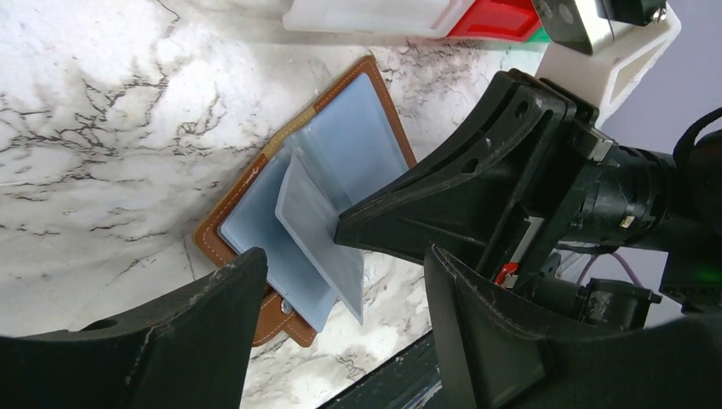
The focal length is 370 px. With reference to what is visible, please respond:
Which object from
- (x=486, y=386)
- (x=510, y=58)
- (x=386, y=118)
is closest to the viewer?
(x=486, y=386)

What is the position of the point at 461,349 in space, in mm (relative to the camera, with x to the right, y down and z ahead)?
(25, 37, 96)

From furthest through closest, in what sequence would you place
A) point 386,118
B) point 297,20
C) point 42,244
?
1. point 386,118
2. point 297,20
3. point 42,244

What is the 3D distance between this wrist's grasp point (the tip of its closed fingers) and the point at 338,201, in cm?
8.7

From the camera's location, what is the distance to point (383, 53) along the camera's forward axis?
0.247 meters

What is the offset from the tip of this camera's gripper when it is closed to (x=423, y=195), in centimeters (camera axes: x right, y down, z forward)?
(3.7, -2.5, 3.5)

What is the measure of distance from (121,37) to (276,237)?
4.30 inches

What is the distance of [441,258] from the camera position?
127 millimetres

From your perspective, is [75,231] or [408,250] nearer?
[75,231]

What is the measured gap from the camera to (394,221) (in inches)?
7.65

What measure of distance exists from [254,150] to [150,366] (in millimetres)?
144

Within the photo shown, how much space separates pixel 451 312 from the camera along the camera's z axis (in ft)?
0.346

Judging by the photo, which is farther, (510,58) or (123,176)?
(510,58)

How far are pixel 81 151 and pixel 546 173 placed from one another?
196mm

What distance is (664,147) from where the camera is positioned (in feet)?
2.009

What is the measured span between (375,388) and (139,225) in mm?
235

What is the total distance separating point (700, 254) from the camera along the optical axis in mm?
205

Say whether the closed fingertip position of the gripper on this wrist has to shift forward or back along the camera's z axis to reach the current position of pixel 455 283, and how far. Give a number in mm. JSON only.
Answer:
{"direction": "back", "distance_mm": 46}

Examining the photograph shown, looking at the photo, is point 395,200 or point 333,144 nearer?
point 395,200

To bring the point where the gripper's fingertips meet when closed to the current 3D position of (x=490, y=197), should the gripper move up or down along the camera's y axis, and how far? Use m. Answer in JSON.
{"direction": "up", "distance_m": 0.025}

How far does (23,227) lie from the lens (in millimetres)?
136

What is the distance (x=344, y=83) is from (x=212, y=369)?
174 millimetres

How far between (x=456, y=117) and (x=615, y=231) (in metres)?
0.171

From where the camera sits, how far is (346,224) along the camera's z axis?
19.8 cm

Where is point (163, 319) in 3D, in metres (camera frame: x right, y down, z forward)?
(-0.042, 0.023, 0.076)

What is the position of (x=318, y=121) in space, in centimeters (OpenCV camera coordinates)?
(-2.6, -5.0, 20.9)

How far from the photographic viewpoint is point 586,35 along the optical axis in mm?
153
